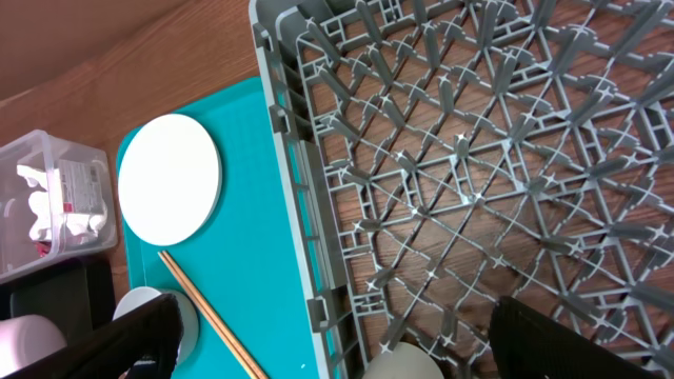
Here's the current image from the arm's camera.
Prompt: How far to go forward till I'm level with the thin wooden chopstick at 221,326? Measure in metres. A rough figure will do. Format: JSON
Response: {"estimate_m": 0.25}

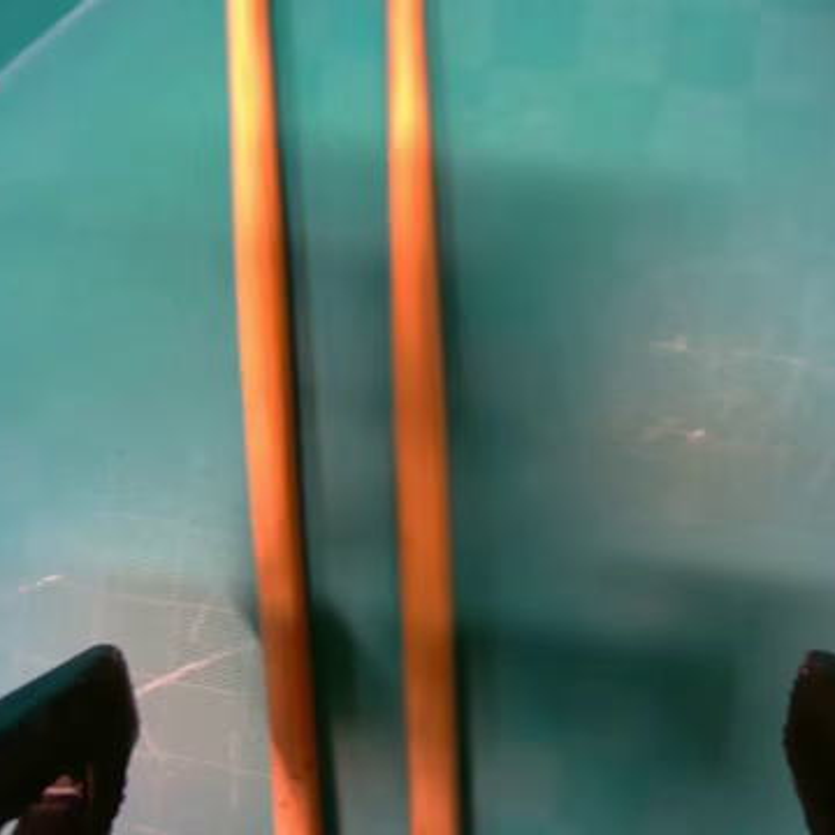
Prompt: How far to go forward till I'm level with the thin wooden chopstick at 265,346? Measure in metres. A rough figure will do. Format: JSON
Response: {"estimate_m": 0.03}

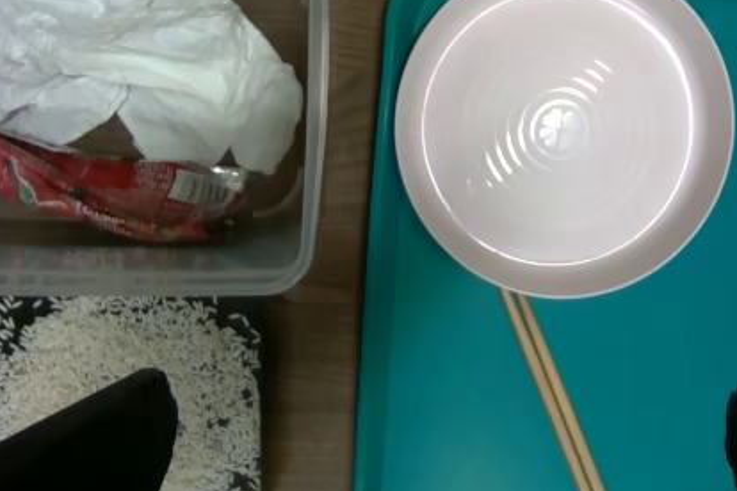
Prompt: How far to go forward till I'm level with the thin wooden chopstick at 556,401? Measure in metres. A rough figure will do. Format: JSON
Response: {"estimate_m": 0.19}

